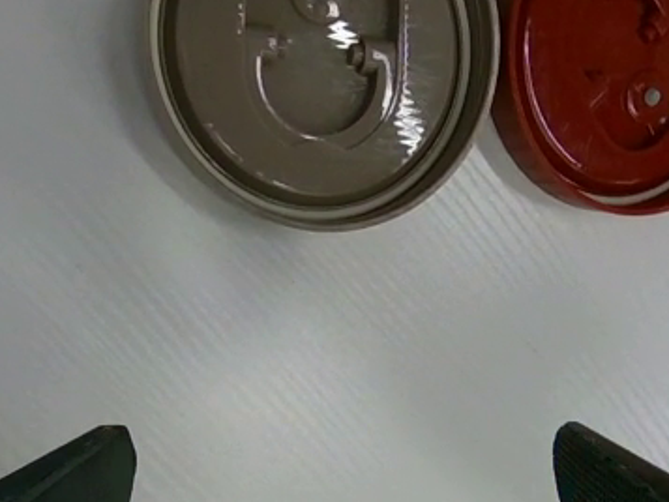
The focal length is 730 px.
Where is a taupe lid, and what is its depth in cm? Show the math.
Pixel: (325, 34)
Opposite edges: (156, 63), (495, 63)
Span in pixels = 495 − 156 = 339 px
Physical span ≈ 11.1 cm
Depth = focal length × physical span / span in pixels = 730 × 11.1 / 339 = 23.9 cm
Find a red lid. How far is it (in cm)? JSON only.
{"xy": [636, 0], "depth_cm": 26.8}
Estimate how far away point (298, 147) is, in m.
0.24
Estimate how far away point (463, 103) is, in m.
0.25
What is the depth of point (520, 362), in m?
0.29
